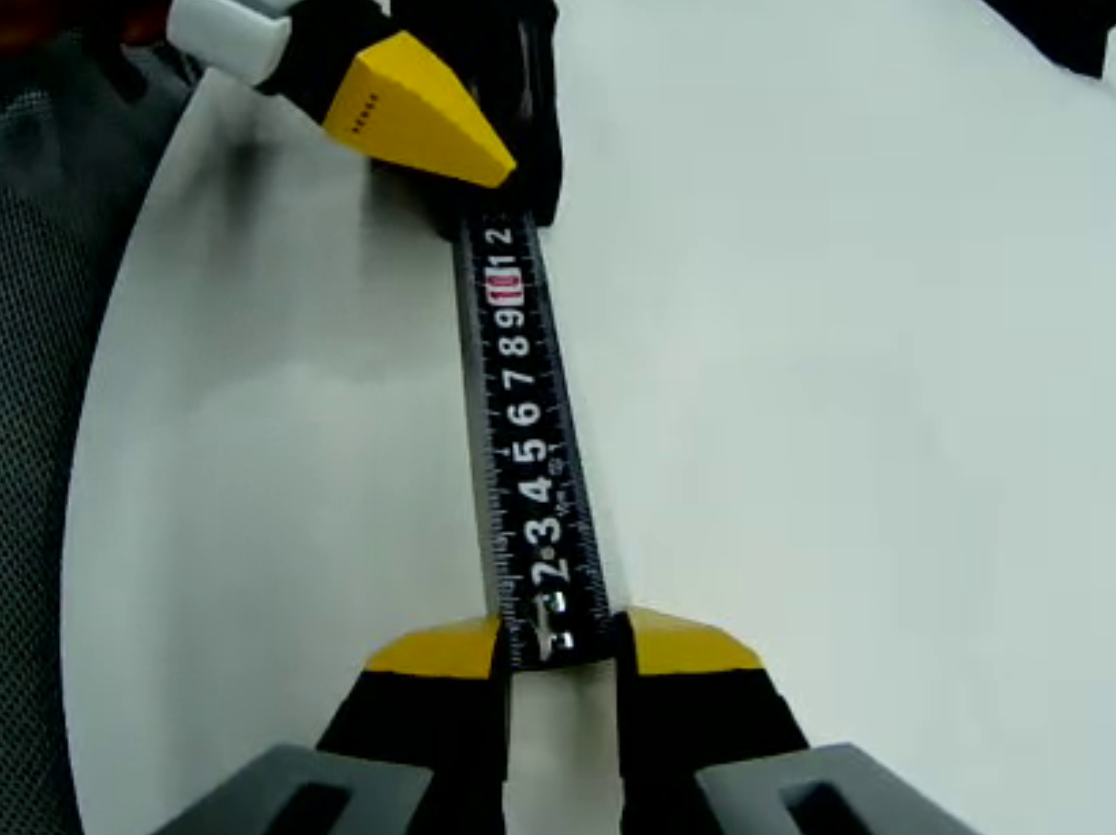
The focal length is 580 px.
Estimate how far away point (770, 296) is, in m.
0.17
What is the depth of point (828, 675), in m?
0.11
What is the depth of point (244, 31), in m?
0.11
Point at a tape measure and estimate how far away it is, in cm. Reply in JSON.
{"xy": [538, 536], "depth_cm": 12.3}
